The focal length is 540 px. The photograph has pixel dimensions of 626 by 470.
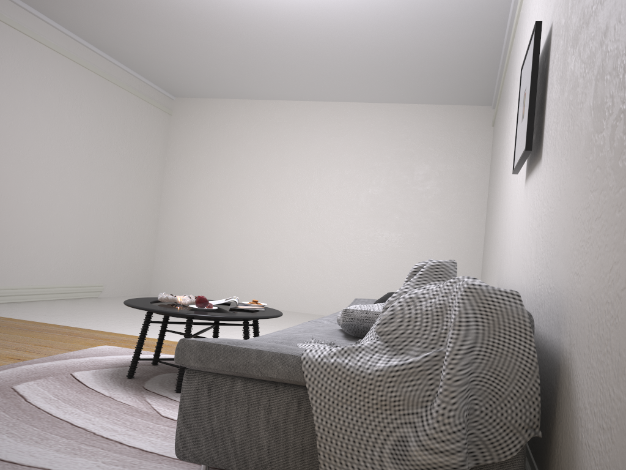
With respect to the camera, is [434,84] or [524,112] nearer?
[524,112]

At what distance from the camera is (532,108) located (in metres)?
2.35

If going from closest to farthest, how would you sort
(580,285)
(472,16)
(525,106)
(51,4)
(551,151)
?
(580,285)
(551,151)
(525,106)
(472,16)
(51,4)

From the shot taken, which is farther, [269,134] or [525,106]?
[269,134]

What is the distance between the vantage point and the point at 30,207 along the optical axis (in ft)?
20.1

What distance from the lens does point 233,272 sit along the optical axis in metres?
8.39

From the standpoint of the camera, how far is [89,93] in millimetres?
6916

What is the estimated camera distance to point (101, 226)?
289 inches

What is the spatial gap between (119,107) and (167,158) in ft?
4.57

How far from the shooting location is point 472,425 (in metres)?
1.52

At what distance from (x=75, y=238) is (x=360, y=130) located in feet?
13.8

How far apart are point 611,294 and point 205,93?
26.7 ft

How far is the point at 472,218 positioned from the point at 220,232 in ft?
12.6

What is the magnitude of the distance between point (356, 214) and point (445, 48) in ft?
9.48

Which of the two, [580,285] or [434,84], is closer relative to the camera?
[580,285]

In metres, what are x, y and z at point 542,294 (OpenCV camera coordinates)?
(0.76, 0.21, 1.97)

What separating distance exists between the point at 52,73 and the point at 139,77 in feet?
5.46

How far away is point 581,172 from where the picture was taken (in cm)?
148

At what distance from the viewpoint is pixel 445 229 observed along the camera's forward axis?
7.71 metres

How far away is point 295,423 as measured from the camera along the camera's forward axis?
5.44ft

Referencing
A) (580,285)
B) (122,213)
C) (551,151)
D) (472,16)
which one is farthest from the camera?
(122,213)

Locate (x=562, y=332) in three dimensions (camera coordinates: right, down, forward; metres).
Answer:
(0.65, 0.28, 1.55)

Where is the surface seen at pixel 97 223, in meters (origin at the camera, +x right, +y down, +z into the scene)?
(-3.19, -0.16, 7.28)
